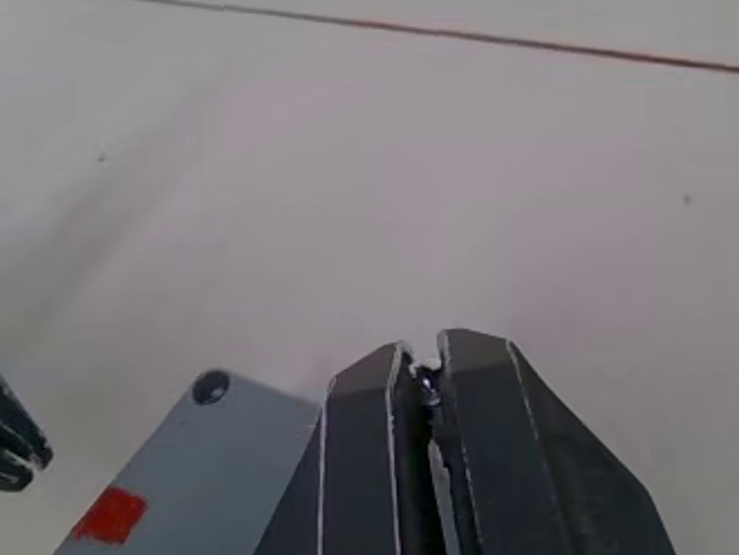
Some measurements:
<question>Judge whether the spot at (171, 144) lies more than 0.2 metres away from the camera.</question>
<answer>Yep</answer>
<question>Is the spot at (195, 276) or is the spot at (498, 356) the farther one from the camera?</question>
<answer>spot at (195, 276)</answer>
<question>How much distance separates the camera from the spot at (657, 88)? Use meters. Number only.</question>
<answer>0.263</answer>
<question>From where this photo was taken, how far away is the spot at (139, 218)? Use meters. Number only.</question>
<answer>0.263</answer>
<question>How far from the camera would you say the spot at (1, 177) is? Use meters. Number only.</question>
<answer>0.299</answer>
